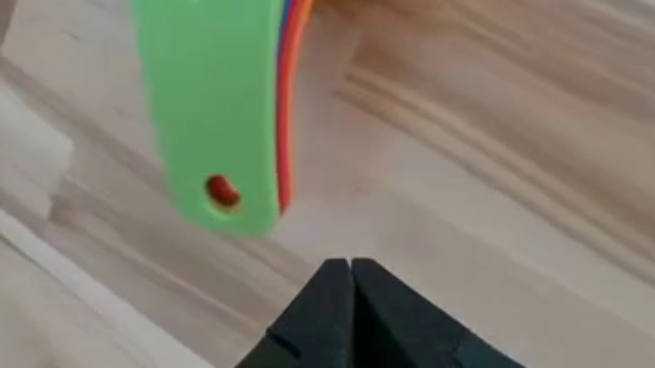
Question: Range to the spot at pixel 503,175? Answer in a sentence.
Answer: Relative to the camera, the spot at pixel 503,175 sits at a depth of 0.171 meters.

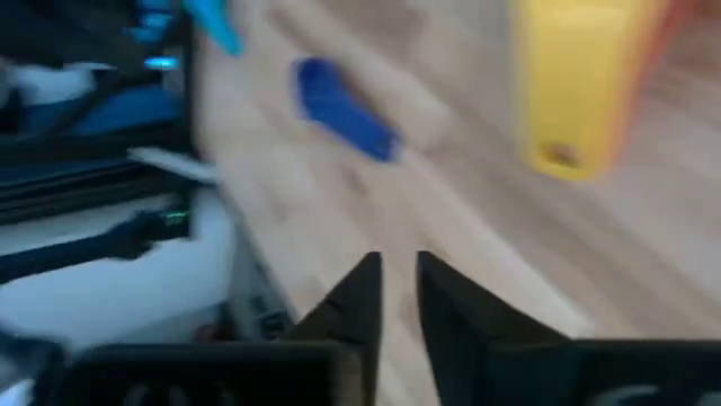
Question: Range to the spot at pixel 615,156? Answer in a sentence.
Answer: Relative to the camera, the spot at pixel 615,156 sits at a depth of 0.170 meters.

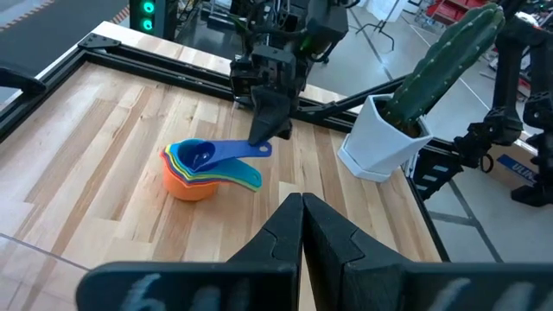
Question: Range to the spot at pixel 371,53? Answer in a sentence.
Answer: Relative to the camera, the spot at pixel 371,53 sits at a depth of 3.787 meters.

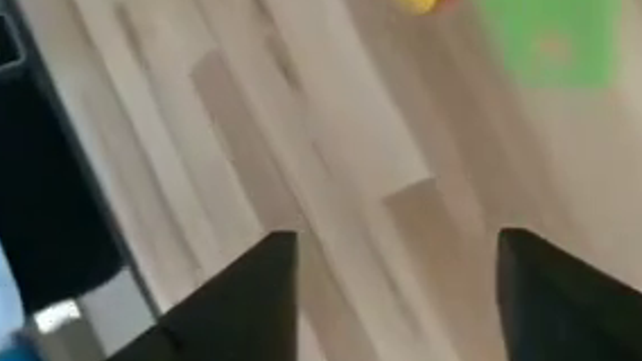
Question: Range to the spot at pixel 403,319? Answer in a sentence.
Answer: Relative to the camera, the spot at pixel 403,319 sits at a depth of 0.318 meters.

